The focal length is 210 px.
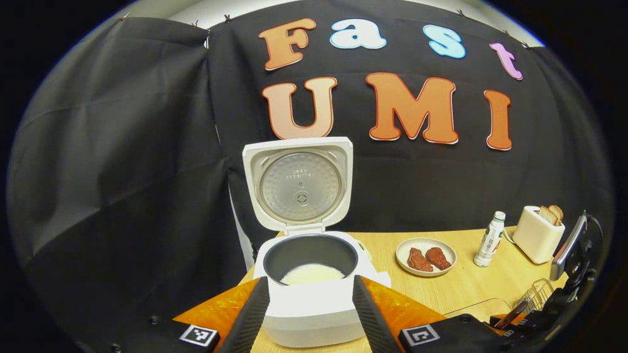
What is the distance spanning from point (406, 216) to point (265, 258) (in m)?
0.602

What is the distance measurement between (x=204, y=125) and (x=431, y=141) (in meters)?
0.969

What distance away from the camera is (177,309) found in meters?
0.506

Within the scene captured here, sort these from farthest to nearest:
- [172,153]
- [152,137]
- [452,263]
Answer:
[172,153] > [152,137] > [452,263]

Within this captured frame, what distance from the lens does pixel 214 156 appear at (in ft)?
2.980

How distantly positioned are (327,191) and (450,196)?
545mm

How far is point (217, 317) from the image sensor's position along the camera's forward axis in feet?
0.234

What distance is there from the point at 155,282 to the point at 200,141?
0.705 m

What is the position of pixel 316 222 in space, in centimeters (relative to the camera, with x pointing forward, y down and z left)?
(50.5, 13.4, -0.8)

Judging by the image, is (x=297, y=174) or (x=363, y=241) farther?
(x=363, y=241)

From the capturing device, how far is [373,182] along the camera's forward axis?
763 mm

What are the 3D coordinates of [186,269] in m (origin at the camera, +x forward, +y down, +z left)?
(0.633, 0.420, 0.534)

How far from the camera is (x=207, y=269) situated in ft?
2.482

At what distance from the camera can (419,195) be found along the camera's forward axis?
71.2cm

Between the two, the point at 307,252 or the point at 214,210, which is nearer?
the point at 307,252

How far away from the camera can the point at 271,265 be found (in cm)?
40.0

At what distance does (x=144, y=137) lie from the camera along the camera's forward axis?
51.4cm
